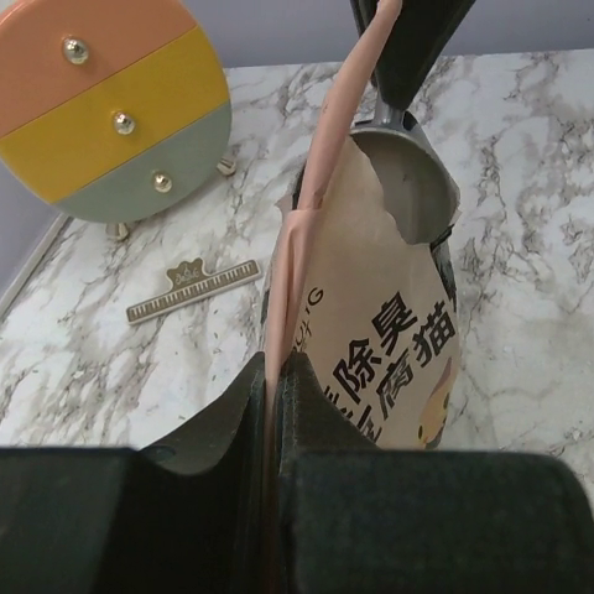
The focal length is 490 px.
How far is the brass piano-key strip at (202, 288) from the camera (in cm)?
51.5
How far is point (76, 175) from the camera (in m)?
0.489
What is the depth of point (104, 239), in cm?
59.6
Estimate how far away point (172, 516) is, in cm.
4.2
